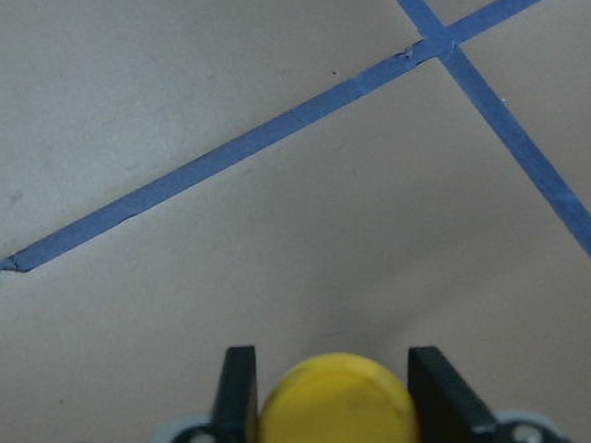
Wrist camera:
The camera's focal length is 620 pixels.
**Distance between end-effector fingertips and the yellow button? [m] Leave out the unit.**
0.023

